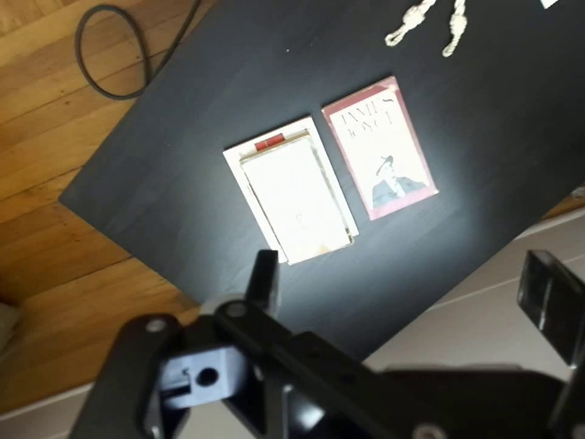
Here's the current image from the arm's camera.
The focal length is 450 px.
Looking through the camera, point x=246, y=371 is about 117 mm away.
The single book @ x=378, y=147 lies at a distance from point x=442, y=322 of about 591 mm.
Comparing how far point x=442, y=322 and point x=373, y=82 are from the camera, the farther is point x=442, y=322.
Relative to the camera, the single book @ x=378, y=147 sits at a depth of 634 mm.
The depth gap between point x=229, y=24 and the farther point x=282, y=225 is 105 mm.
